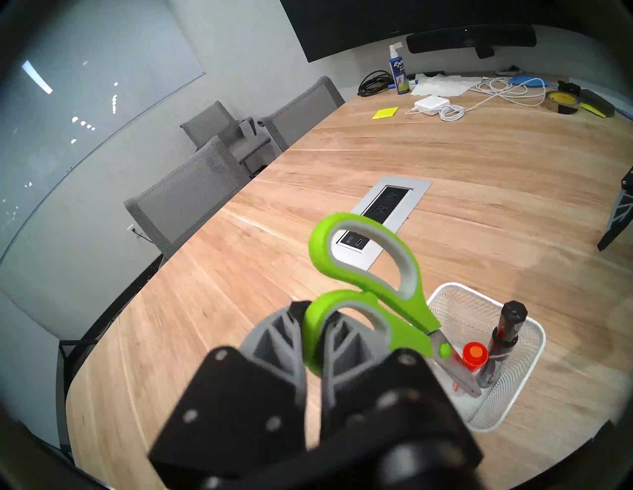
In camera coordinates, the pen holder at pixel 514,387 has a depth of 14.3 cm.
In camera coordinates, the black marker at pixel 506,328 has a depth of 13.0 cm.
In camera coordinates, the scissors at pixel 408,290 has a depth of 12.6 cm.
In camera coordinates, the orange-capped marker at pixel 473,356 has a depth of 16.9 cm.
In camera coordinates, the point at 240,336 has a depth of 40.4 cm.
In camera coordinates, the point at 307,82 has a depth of 142.9 cm.
